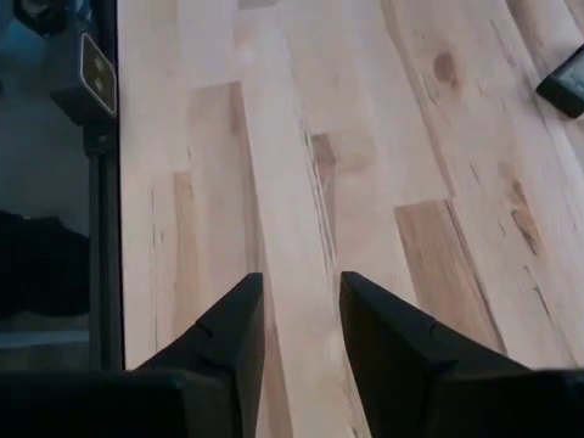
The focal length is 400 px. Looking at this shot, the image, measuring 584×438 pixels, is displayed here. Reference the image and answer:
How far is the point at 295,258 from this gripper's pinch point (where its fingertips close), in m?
0.147

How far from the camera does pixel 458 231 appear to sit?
261 millimetres

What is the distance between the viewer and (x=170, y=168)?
27.8 cm

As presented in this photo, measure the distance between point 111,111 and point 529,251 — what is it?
0.295 metres

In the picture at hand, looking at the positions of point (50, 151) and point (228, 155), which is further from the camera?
point (50, 151)

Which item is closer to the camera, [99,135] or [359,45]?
[99,135]

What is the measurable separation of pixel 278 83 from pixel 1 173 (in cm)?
125.7

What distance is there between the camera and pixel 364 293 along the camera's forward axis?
91 millimetres

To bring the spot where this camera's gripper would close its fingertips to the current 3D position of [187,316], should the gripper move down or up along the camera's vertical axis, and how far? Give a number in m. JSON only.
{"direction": "down", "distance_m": 0.043}

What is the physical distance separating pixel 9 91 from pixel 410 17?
56.81 inches

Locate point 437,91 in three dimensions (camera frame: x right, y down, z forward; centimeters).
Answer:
(10.7, -9.4, 29.7)

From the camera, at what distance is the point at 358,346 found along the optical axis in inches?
3.58

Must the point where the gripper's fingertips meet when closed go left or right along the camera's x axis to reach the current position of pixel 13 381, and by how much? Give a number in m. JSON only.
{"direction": "left", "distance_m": 0.030}

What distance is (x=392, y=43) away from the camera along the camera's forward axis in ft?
1.022

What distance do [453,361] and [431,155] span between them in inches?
9.41

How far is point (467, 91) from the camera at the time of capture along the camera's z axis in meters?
0.296

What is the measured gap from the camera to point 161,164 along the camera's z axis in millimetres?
278

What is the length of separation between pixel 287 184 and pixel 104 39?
0.659 feet

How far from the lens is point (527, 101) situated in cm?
29.3

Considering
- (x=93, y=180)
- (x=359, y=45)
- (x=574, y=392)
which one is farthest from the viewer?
(x=359, y=45)

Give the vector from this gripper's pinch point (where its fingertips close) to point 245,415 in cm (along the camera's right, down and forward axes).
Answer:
(-1.4, 1.8, -3.7)

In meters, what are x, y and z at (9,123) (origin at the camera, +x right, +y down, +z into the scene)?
(-0.927, -0.313, 1.234)

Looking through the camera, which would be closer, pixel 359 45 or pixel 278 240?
pixel 278 240

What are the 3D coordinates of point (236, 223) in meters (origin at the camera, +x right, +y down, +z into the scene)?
(-0.037, 0.003, 0.264)

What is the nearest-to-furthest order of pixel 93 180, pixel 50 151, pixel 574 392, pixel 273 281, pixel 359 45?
pixel 574 392 < pixel 273 281 < pixel 93 180 < pixel 359 45 < pixel 50 151

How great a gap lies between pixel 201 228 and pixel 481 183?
19.1 centimetres

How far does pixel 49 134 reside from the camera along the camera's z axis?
122.0cm
